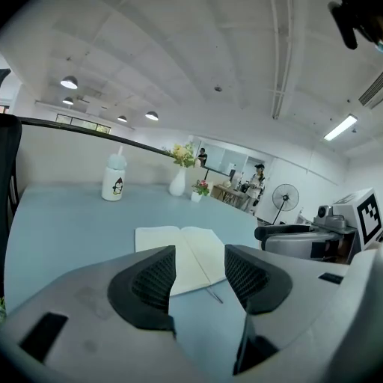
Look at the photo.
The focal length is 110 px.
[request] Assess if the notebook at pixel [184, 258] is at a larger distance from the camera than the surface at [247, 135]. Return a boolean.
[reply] False
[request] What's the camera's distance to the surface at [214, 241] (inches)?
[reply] 14.8 in.
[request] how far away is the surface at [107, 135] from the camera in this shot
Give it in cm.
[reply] 48.7 cm.
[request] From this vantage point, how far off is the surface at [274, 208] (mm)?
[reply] 2971 mm.
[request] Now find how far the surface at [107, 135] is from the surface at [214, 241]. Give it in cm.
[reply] 71.3 cm.
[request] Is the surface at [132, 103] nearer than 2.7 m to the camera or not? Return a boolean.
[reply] False
